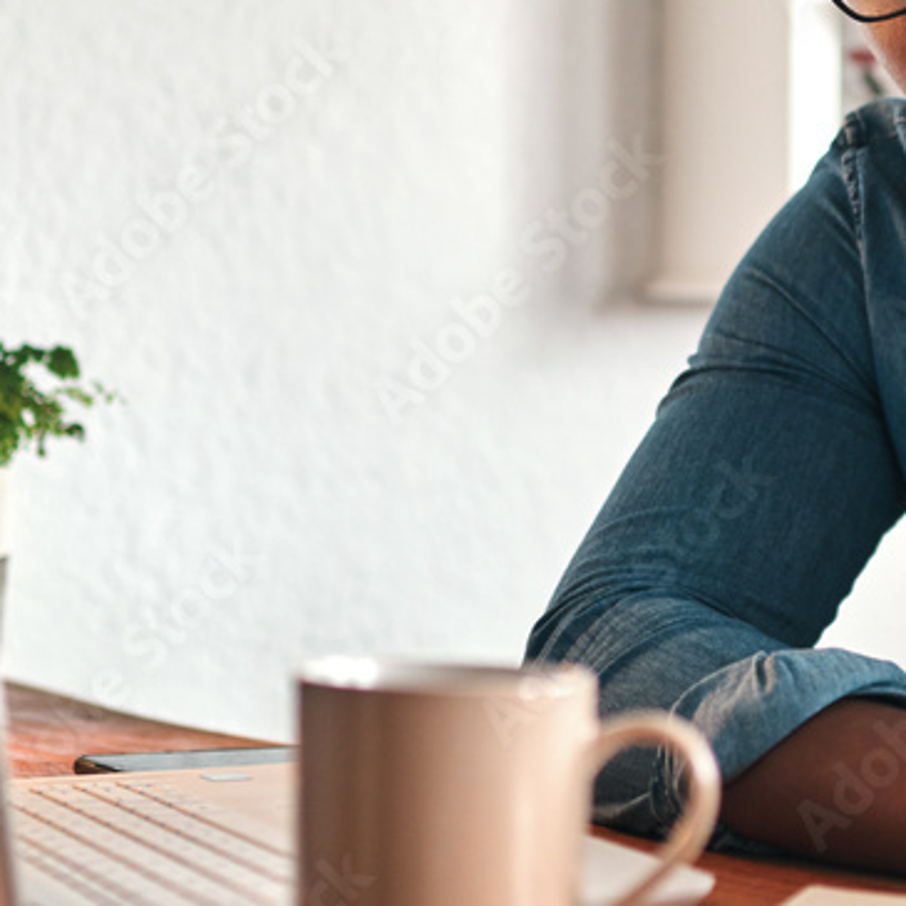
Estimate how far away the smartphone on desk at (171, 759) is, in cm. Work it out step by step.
Endpoints: (74, 764), (293, 754)
Actual span ≈ 12.2 cm
Apparent span = √((293 - 74)² + (764 - 754)²) = 219 px
Focal length ≈ 2060 px
Distance = focal length × actual span / apparent span = 2060 × 12.2 / 219 = 114.8 cm
